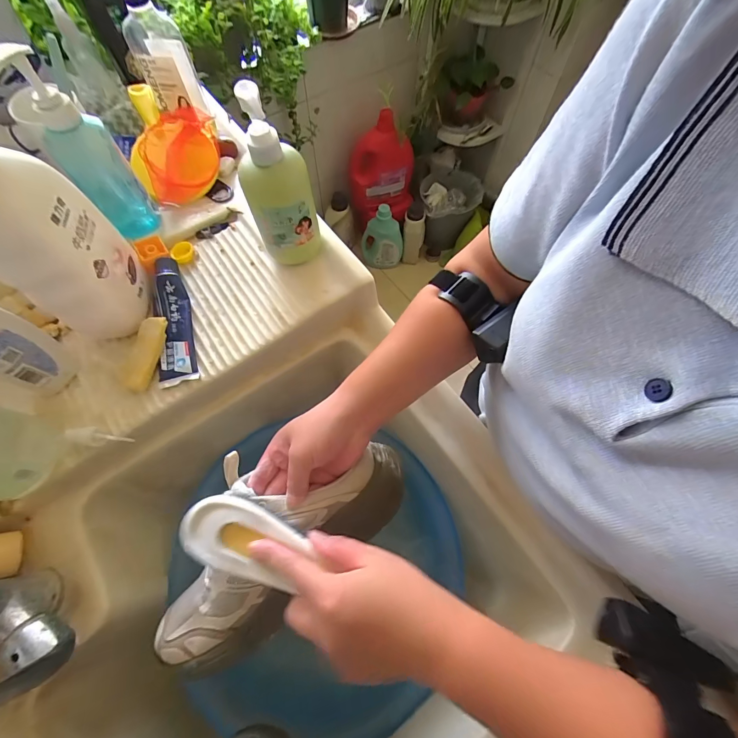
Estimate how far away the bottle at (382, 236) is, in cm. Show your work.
Opposite edges: (382, 204), (381, 268)
Real size ≈ 28.5 cm
Apparent size = √((382 - 381)² + (268 - 204)²) = 64 px
Focal length ≈ 350 px
Depth = focal length · real size / apparent size = 350 · 28.5 / 64 = 155.9 cm
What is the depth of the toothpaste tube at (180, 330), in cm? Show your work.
Opposite edges: (164, 256), (180, 383)
Real size ≈ 15.0 cm
Apparent size = √((180 - 164)² + (383 - 256)²) = 128 px
Depth = focal length · real size / apparent size = 350 · 15.0 / 128 = 41.0 cm
